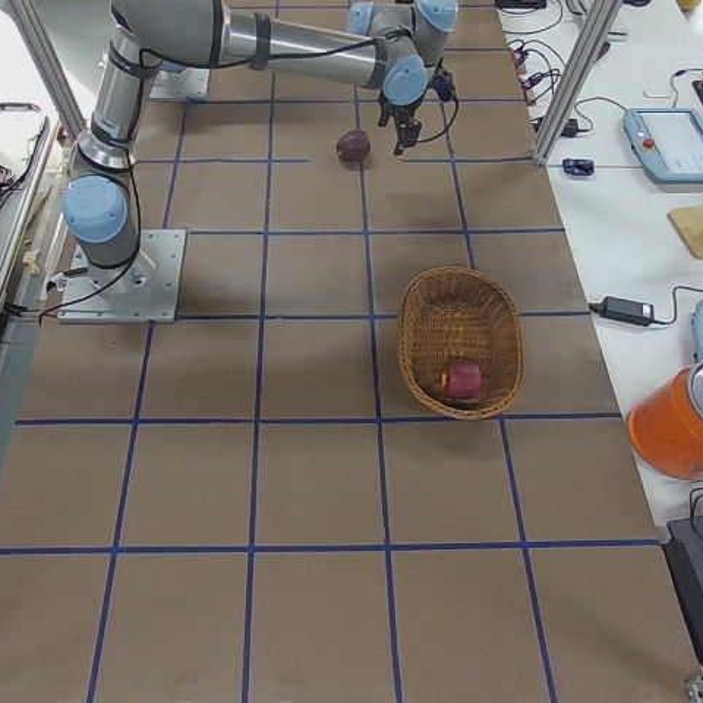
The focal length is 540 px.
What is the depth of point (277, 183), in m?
1.382
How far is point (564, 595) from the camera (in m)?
0.903
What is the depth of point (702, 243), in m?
1.353
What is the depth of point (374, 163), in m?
1.408
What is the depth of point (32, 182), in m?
2.297
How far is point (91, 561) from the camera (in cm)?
93.5
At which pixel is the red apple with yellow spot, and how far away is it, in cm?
(460, 381), 100.8 cm
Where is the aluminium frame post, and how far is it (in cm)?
(598, 28), 110.0 cm
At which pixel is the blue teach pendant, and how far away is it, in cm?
(674, 145), 151.6 cm
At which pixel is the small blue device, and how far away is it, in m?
(570, 166), 1.487 m
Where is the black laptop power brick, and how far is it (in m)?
(634, 312), 1.249 m
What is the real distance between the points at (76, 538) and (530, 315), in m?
1.004
